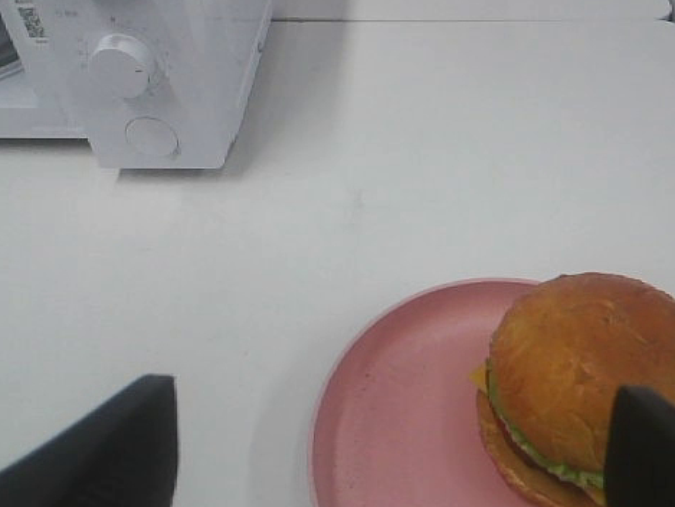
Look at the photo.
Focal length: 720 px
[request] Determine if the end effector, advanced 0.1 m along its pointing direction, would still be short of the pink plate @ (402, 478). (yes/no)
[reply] yes
